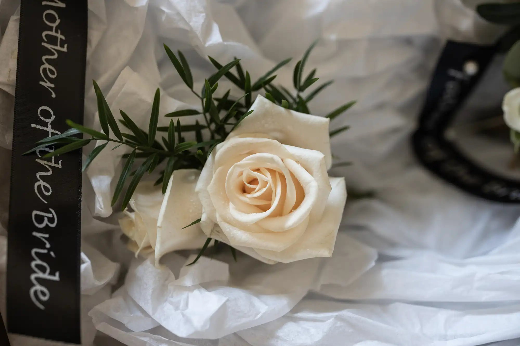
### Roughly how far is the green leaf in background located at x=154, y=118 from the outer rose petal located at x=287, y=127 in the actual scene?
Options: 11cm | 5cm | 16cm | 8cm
5cm

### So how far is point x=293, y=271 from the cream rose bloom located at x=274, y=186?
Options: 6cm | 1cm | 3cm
6cm

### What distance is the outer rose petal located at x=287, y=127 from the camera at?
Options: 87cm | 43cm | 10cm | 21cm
21cm

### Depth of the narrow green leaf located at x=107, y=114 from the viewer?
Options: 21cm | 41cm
21cm

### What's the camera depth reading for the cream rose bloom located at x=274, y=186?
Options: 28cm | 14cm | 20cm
20cm

